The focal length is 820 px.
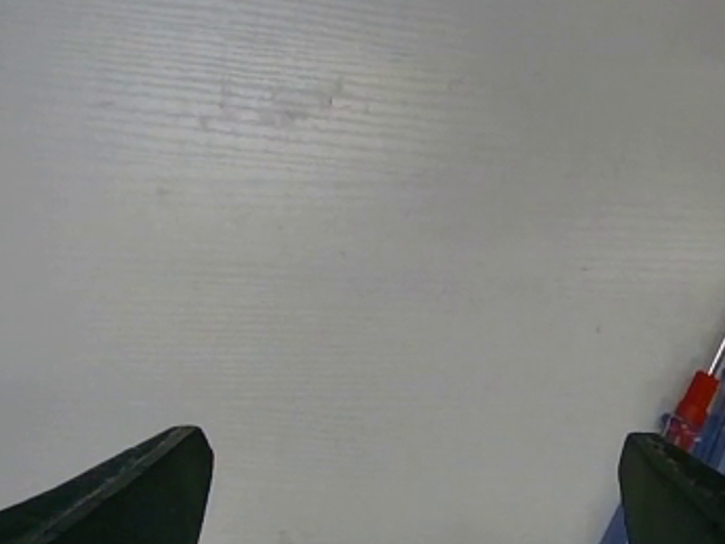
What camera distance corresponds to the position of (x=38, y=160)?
0.344 metres

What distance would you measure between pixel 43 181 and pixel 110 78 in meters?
0.049

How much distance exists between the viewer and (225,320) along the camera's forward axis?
342 millimetres

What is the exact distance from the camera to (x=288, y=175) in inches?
13.58

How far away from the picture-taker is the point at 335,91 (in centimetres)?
34.7

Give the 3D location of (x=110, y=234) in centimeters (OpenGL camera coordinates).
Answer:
(-10.0, 1.4, -34.3)

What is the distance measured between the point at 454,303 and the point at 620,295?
0.072 metres

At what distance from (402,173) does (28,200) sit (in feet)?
0.490

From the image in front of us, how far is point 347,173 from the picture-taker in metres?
0.345

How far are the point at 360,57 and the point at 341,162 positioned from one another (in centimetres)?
4.4

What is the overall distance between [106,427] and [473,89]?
205 mm

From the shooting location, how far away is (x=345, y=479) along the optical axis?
339mm

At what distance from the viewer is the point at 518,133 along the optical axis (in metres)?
0.347

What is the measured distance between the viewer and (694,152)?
347mm

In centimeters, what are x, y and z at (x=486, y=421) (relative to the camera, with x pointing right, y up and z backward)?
(5.3, -6.3, -34.1)

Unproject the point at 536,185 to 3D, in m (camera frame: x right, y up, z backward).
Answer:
(0.074, 0.036, -0.346)

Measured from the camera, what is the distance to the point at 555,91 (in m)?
0.348

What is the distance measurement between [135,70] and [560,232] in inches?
7.26
